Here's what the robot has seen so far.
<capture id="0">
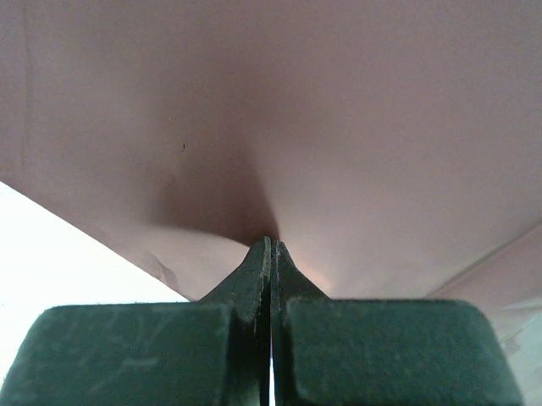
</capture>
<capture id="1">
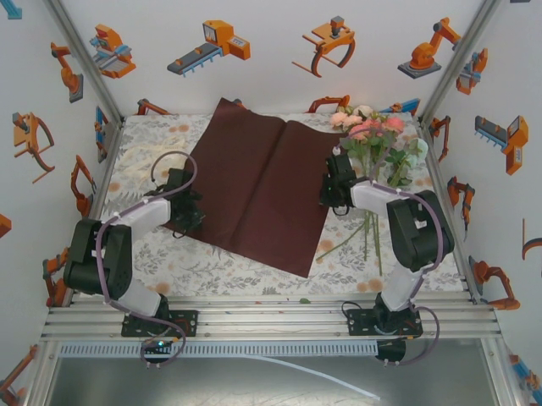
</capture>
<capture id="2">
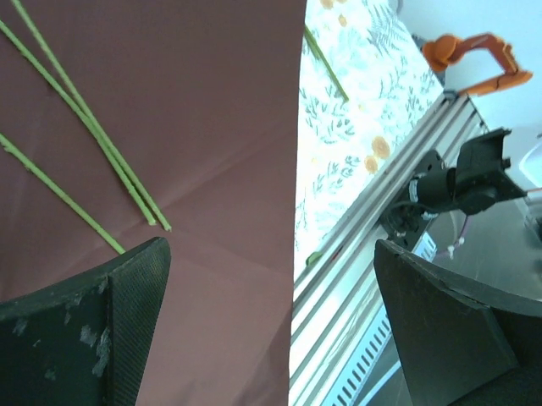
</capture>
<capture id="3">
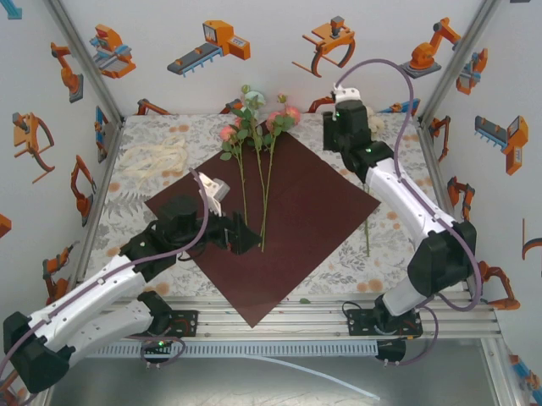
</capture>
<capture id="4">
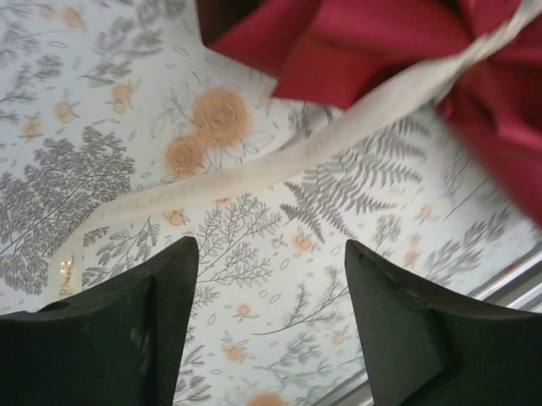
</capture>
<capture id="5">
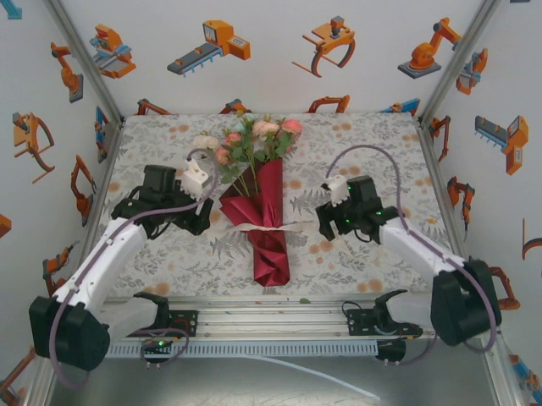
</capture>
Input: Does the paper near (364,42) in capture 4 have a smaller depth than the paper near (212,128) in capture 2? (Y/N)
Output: Y.
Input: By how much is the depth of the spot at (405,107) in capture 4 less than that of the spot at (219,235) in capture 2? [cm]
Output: 13.5
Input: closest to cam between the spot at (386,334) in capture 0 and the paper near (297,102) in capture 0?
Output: spot at (386,334) in capture 0
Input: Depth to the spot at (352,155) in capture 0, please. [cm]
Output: 13.8
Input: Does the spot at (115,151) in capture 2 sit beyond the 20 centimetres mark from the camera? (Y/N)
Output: Y.
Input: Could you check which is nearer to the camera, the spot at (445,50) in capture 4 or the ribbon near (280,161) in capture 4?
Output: spot at (445,50) in capture 4
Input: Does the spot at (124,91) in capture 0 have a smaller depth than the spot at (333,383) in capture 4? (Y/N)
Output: Y.
